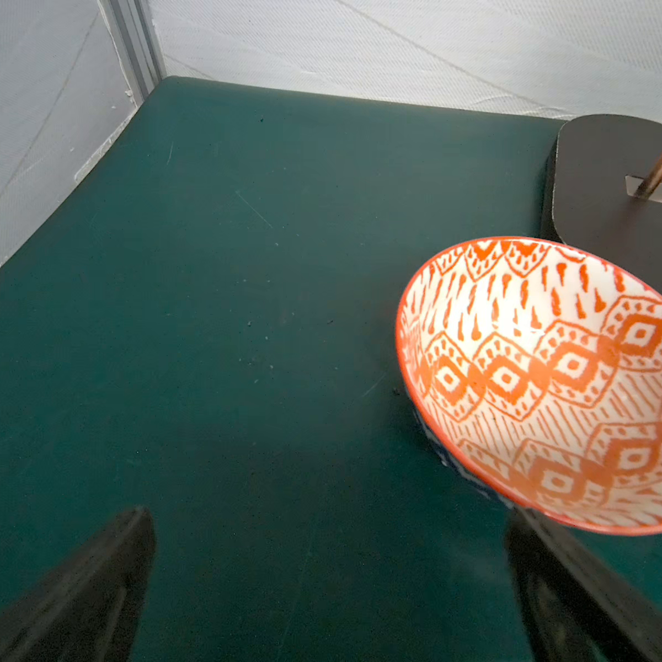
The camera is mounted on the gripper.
> Estimate the distance from the fingertips to the red patterned bowl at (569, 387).
12.7 cm.
